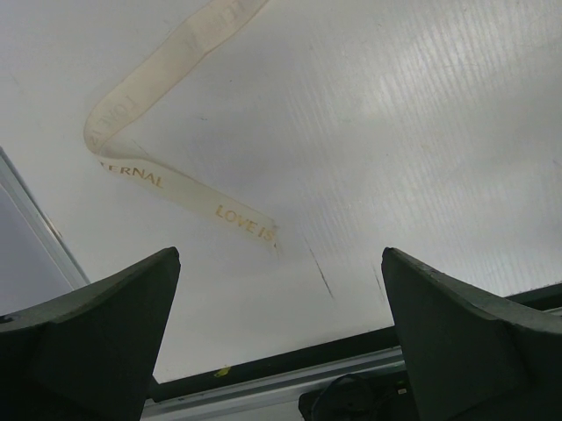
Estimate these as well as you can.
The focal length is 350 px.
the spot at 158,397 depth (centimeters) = 37.9
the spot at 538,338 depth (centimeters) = 5.8
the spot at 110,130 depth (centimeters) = 26.0
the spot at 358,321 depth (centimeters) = 29.3
